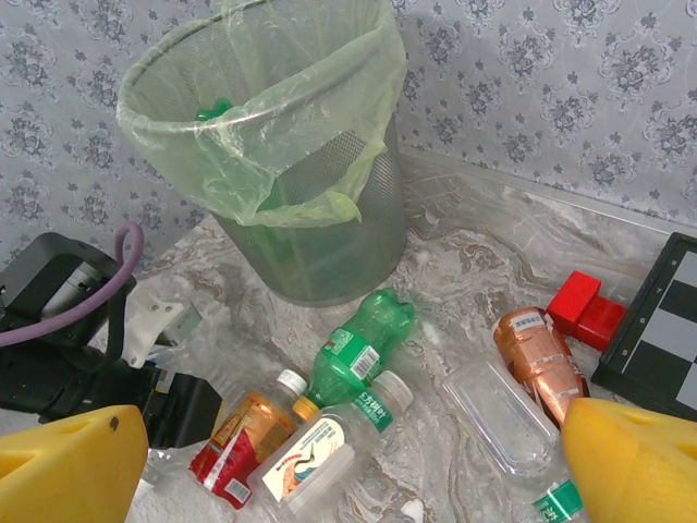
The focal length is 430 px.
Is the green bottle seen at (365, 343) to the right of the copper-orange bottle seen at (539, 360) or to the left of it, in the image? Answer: left
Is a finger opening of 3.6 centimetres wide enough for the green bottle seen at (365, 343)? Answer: no
